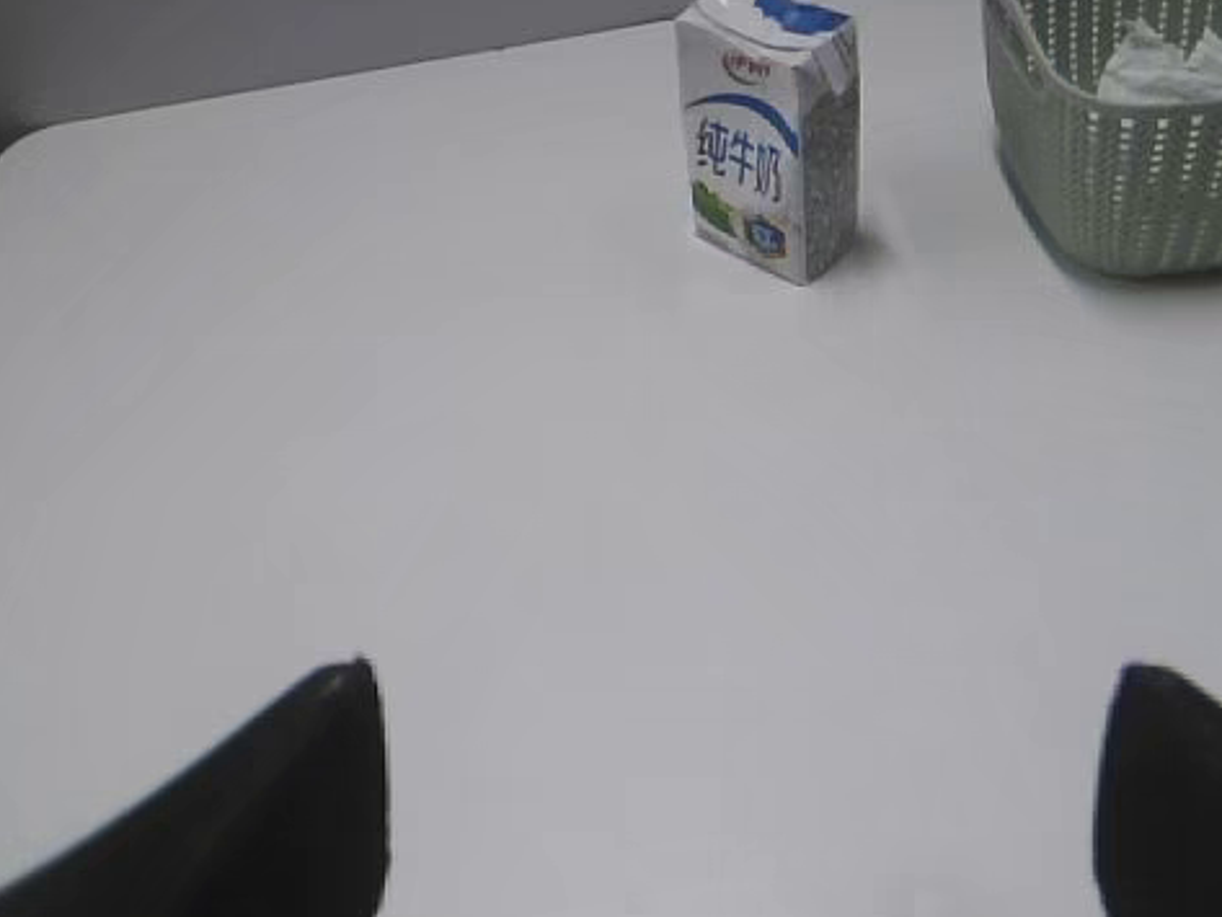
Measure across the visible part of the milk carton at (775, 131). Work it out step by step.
Real size ≈ 7.0 cm
Edges: (683, 131), (859, 131)
Apparent size = 859 - 683 = 176 px
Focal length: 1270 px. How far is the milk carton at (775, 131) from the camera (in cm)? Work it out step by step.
Depth = focal length * real size / apparent size = 1270 * 7.0 / 176 = 50.5 cm
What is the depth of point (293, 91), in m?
0.672
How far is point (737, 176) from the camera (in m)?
0.512
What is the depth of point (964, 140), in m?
0.598
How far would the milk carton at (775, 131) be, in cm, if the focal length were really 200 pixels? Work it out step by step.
Depth = focal length * real size / apparent size = 200 * 7.0 / 176 = 8.0 cm
